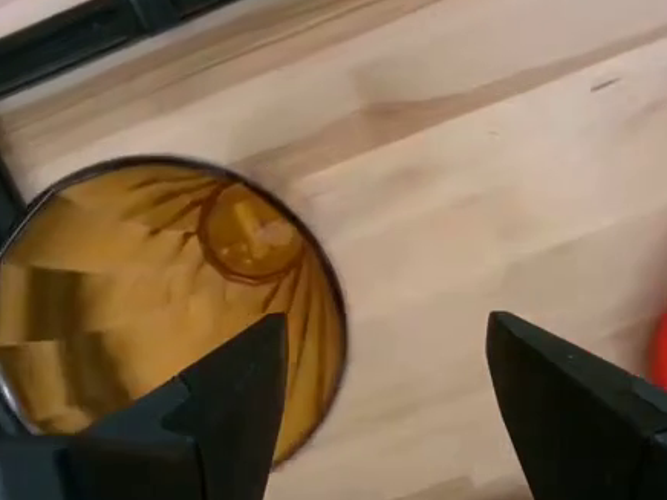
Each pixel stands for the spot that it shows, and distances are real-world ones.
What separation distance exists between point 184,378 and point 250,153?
211 millimetres

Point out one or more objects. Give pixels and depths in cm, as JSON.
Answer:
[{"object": "cup", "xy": [155, 315], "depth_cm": 29.3}]

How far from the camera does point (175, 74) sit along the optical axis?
26.2cm

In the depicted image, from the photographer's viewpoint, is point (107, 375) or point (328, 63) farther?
point (107, 375)

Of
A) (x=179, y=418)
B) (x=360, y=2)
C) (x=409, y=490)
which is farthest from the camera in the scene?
(x=409, y=490)

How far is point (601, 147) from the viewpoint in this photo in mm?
265

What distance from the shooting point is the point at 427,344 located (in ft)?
0.964

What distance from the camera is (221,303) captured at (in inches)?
11.45

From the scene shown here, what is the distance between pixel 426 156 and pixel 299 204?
0.244 feet

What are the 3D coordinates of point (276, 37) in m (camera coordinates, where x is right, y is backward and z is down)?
(-0.030, -0.256, -0.110)

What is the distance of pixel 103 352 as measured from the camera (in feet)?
0.972

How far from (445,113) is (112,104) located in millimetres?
178

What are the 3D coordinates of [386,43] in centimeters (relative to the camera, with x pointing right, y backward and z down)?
(2.8, -25.6, -10.7)

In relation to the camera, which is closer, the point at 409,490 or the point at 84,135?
the point at 84,135

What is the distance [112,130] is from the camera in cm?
26.9

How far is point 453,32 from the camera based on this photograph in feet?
0.832

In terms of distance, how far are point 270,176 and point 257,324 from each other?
186 mm

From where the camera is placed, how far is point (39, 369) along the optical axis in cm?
28.8
